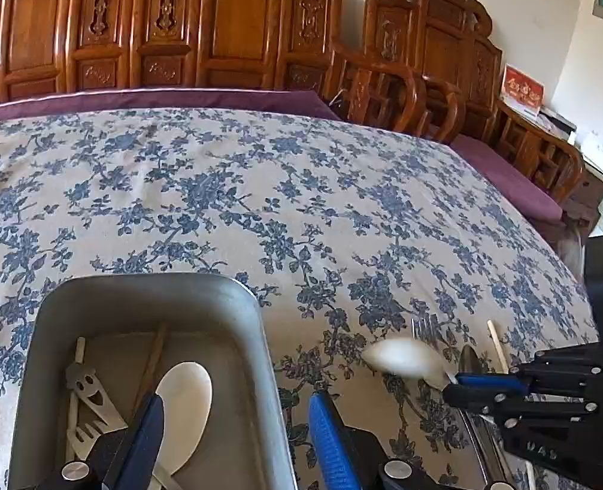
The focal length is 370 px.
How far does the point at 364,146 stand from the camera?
62.1 centimetres

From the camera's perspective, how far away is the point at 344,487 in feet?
0.243

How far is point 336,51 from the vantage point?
1.182m

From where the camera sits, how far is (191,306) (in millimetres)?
220

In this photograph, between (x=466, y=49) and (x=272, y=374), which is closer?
(x=272, y=374)

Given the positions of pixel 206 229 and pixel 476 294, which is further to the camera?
pixel 476 294

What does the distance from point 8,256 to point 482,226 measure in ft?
1.920

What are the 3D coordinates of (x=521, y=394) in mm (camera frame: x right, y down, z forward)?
(148, 87, 195)

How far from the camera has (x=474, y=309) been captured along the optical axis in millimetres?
341

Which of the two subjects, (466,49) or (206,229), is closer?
(206,229)

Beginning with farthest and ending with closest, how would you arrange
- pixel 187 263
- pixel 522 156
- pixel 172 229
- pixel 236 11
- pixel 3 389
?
pixel 522 156
pixel 236 11
pixel 172 229
pixel 187 263
pixel 3 389

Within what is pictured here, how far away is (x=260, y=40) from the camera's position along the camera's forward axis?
1.144 metres

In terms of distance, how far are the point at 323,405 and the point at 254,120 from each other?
0.570 m

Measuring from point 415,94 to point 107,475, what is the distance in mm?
891

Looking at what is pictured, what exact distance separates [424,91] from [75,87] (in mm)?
1069

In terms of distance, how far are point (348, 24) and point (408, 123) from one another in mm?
690

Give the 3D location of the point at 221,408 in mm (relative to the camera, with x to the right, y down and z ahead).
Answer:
(-46, 96, 200)

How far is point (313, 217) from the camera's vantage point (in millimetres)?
385

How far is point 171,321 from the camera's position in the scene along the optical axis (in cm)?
22.4

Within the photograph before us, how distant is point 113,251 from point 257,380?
0.566ft

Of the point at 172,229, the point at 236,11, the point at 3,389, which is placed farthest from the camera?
the point at 236,11

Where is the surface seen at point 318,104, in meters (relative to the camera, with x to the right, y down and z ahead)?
(0.070, -0.463, 1.156)

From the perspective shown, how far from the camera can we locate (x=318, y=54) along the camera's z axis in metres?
1.220
